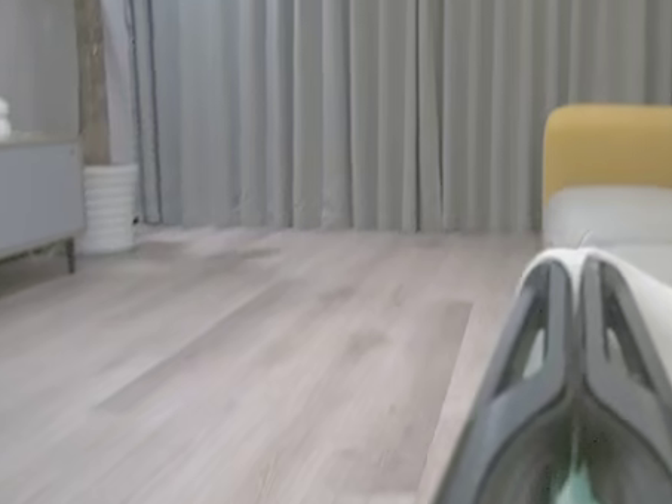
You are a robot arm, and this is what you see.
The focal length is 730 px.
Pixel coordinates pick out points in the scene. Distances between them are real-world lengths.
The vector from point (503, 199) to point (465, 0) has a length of 98cm.
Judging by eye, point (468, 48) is 348cm from the camera.
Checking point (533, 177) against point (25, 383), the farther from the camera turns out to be point (533, 177).
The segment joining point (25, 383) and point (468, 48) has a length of 241cm.
